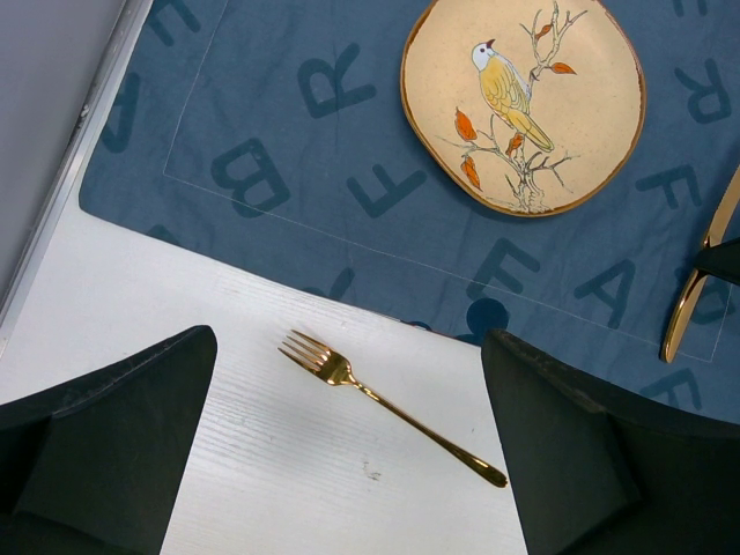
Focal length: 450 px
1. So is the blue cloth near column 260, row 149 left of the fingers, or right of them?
Left
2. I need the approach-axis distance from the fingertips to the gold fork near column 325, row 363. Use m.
About 0.091 m
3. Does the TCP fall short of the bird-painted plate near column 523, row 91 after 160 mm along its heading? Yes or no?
Yes
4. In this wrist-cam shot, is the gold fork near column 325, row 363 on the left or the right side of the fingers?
Left
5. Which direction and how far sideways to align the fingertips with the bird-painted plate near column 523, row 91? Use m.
Right by 0.133 m
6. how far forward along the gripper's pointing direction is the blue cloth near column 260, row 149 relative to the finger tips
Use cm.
About 21.7 cm
